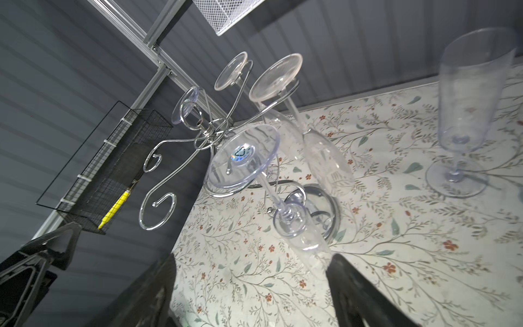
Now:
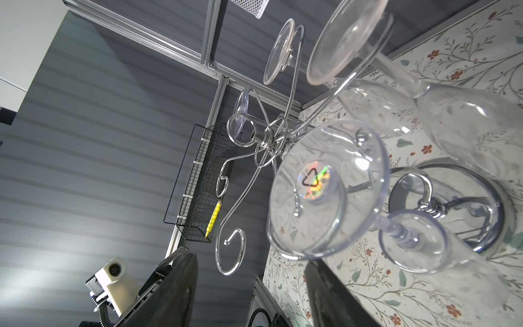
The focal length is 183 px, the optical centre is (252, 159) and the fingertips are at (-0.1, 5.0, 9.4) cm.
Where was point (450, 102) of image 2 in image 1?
[323, 148]
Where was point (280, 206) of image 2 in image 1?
[216, 169]
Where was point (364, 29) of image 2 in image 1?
[285, 80]
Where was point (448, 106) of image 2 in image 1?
[321, 150]
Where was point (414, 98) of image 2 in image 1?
[303, 134]
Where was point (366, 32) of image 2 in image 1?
[285, 82]
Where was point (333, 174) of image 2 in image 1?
[254, 150]
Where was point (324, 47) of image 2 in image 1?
[262, 81]
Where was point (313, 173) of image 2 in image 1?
[242, 149]
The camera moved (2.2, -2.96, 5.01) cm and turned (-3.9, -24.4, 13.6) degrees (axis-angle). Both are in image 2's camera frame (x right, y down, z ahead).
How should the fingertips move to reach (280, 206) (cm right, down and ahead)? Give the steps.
In image 1: (216, 169)
Lens distortion: small
With the camera's turn undone = (216, 169) rotated by (3.9, 24.4, -13.6) degrees = (296, 155)
Disparity in y = 155 - 206 = -51 px
Pixels from centre = 155 - 159 = -4 px
Depth = (focal length * move down - pixels from centre * move ahead) / disparity = (183 * (-2.96) - (-4) * 5.01) / (-51) = (-541.68 - (-20.04)) / (-51) = -521.64 / (-51) = 10.2 cm
Right of the camera: about 1.6 cm
Down from the camera: about 2.4 cm
From the fingertips = (right, down, depth) - fingertips = (1.6, 2.4, 10.2) - (-0.1, 5.0, 9.4) = (1.7, -2.6, 0.8) cm
Is that point where the fingertips would close? no
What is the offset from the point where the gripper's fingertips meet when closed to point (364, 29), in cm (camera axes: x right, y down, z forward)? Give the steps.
In image 1: (285, 80)
Lens distortion: small, but non-square pixels can throw off triangulation
Estimated depth: about 10.3 cm
Right of the camera: about 6.4 cm
Down from the camera: about -6.9 cm
From the fingertips = (right, down, depth) - fingertips = (6.4, -6.9, 10.3) - (-0.1, 5.0, 9.4) = (6.5, -11.9, 0.9) cm
Is that point where the fingertips would close? no
